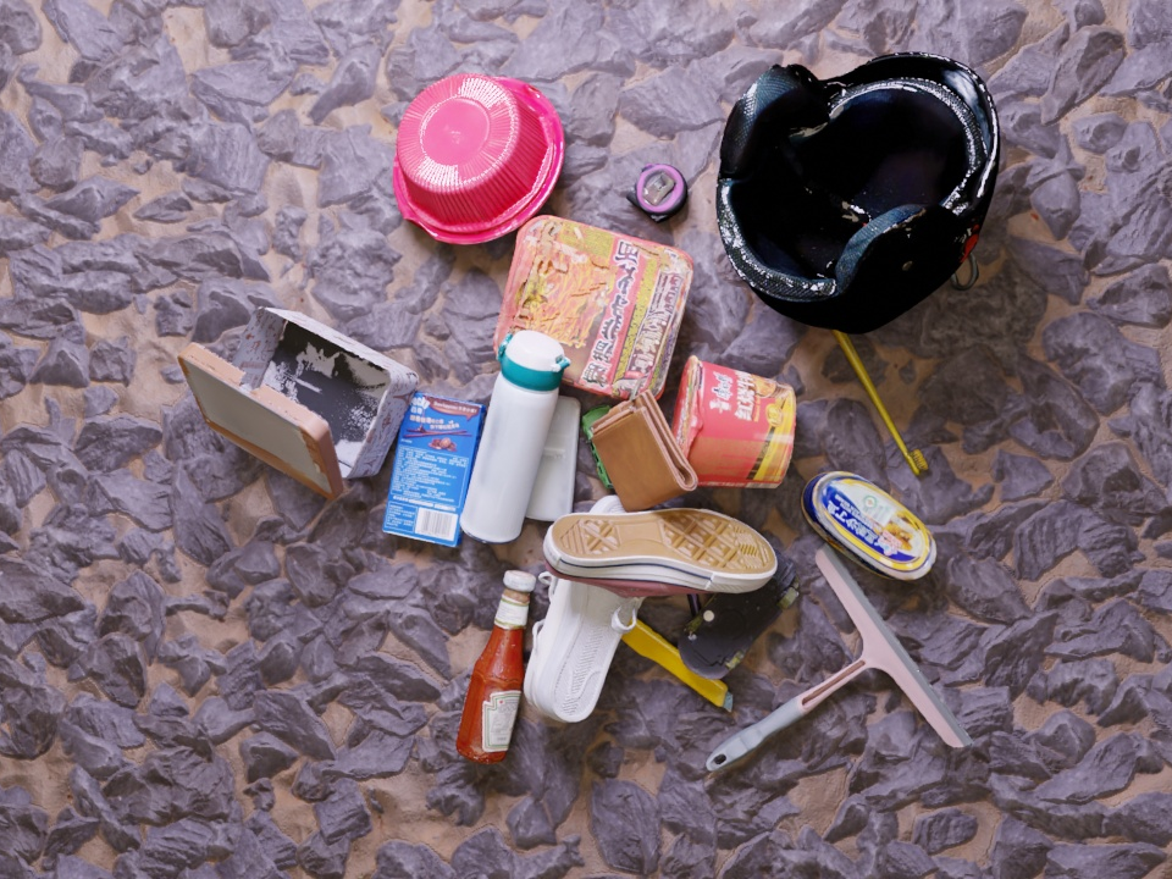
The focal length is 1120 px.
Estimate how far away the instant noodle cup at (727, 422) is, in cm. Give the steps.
Opposite edges: (726, 366), (726, 487)
Physical span across the line of sight ≈ 12.3 cm
Apparent span = 487 − 366 = 121 px
Depth = focal length × physical span ÷ apparent span = 1120 × 12.3 ÷ 121 = 113.9 cm
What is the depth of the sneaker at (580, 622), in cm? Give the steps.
Opposite edges: (603, 497), (569, 722)
Physical span across the line of sight ≈ 24.3 cm
Apparent span = √((603 − 569)² + (722 − 497)²) = 228 px
Depth = focal length × physical span ÷ apparent span = 1120 × 24.3 ÷ 228 = 119.4 cm
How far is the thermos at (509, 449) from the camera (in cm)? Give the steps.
Opposite edges: (540, 332), (479, 541)
Physical span across the line of sight ≈ 22.3 cm
Apparent span = √((540 − 479)² + (541 − 332)²) = 218 px
Depth = focal length × physical span ÷ apparent span = 1120 × 22.3 ÷ 218 = 114.6 cm
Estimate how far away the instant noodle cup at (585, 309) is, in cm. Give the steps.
Opposite edges: (505, 287), (679, 332)
Physical span across the line of sight ≈ 18.7 cm
Apparent span = √((679 − 505)² + (332 − 287)²) = 180 px
Depth = focal length × physical span ÷ apparent span = 1120 × 18.7 ÷ 180 = 116.4 cm
